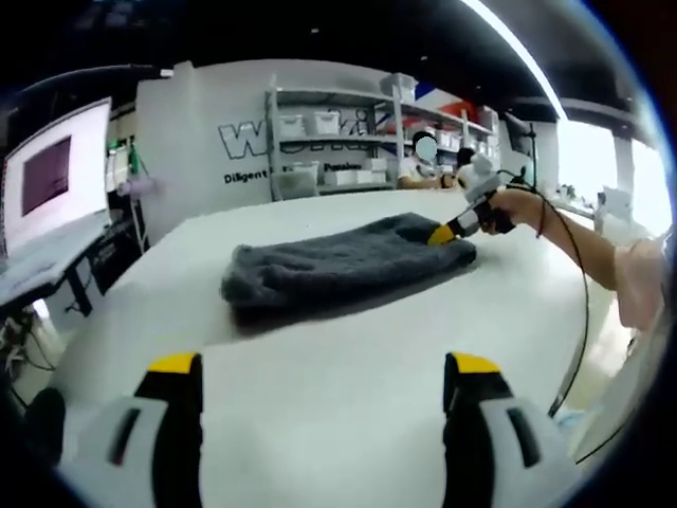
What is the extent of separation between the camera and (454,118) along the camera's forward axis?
8.818 feet

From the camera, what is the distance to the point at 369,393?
0.137 m

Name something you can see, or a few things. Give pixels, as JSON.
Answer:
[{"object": "grey towel", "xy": [339, 265]}]

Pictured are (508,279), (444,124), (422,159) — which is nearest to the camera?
(508,279)

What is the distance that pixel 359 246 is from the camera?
0.348 m

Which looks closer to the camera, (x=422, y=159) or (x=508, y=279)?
(x=508, y=279)

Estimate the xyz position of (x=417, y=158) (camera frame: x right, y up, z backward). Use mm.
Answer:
(726, 817, -1673)

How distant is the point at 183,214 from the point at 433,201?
8.293 ft

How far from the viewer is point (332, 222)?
1.946 feet

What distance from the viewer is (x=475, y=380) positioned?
68mm

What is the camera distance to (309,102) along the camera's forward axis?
2.283 metres

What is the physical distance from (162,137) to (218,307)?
2694mm

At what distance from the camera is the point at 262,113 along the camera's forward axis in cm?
221.9

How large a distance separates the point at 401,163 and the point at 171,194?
243.9 centimetres

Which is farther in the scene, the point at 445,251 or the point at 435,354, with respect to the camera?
the point at 445,251

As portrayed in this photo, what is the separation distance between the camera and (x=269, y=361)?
0.170m

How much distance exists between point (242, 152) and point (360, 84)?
1.975m

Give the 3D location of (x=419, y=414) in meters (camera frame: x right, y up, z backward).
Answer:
(0.059, -0.109, -0.113)
